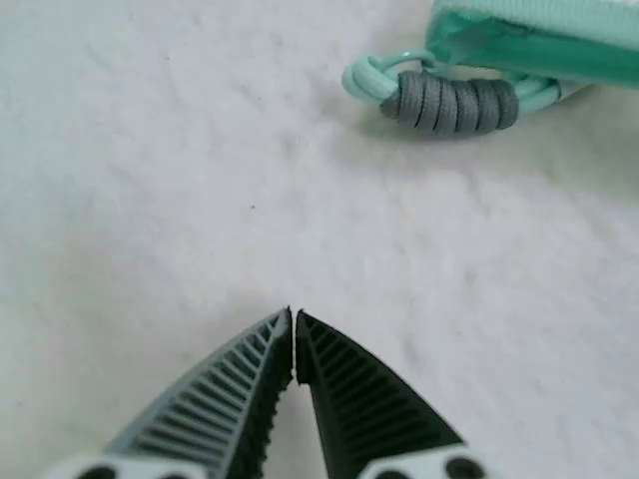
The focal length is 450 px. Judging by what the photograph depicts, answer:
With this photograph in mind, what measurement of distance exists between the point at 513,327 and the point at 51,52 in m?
0.197

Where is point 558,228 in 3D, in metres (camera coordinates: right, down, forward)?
(0.071, -0.004, 0.134)

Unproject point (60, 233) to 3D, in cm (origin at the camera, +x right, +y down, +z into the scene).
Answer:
(-9.4, -0.3, 16.5)

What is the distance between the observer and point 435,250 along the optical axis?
0.140 meters

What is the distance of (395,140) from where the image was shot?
0.484 feet

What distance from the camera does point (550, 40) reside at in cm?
11.5

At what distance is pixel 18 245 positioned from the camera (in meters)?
0.167

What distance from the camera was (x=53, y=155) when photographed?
6.73 inches

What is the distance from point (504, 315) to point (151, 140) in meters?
0.133

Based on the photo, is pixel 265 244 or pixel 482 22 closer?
pixel 482 22

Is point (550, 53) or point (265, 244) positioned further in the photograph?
point (265, 244)

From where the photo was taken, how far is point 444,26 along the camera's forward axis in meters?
0.121

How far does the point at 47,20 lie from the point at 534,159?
19.2cm

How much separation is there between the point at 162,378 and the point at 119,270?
4.0cm

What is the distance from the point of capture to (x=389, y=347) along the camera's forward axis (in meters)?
0.137

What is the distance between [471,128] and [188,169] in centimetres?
9.5

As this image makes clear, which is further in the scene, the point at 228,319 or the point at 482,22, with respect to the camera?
the point at 228,319

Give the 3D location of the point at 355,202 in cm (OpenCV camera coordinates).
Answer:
(1.2, -1.3, 14.7)

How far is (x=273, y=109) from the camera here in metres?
0.157

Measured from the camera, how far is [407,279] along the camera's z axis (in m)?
0.140
